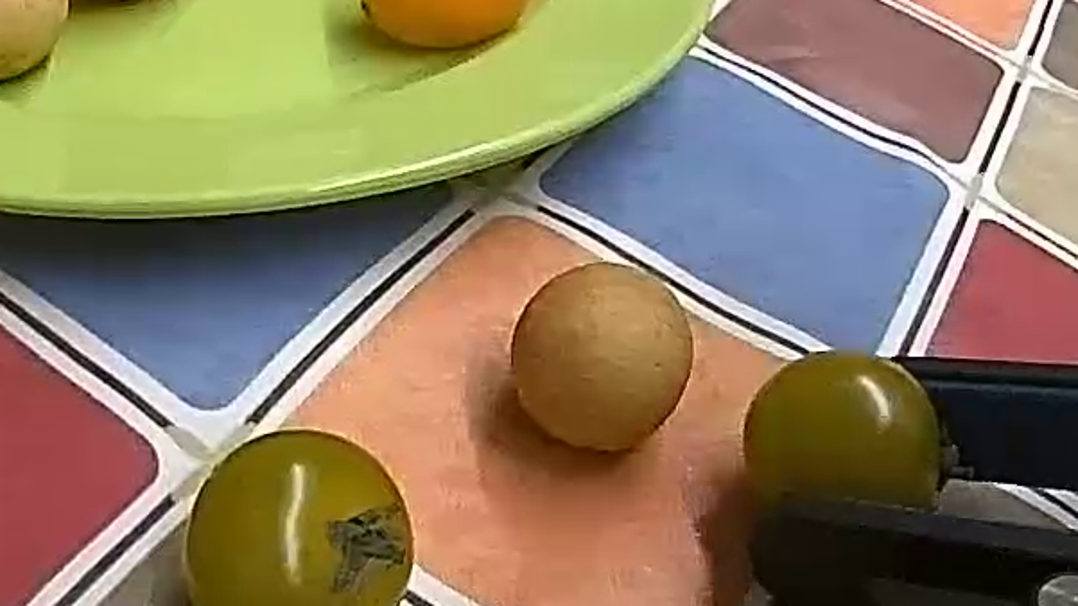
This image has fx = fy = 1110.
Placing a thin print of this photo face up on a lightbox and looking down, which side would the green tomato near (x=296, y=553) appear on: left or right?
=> Left.
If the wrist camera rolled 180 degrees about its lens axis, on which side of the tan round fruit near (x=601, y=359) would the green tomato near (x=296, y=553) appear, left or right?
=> Right.
